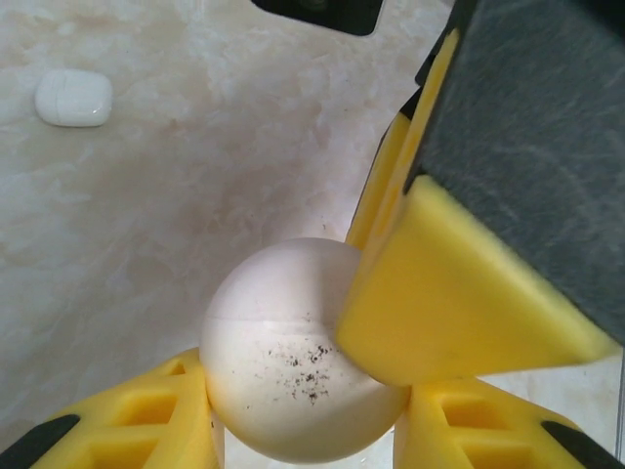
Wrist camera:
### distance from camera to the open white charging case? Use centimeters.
no open white charging case in this image

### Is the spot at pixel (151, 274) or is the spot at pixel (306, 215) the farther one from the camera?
spot at pixel (306, 215)

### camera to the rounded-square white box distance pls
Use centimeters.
25.1

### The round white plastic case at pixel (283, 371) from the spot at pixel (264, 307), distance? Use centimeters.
1.3

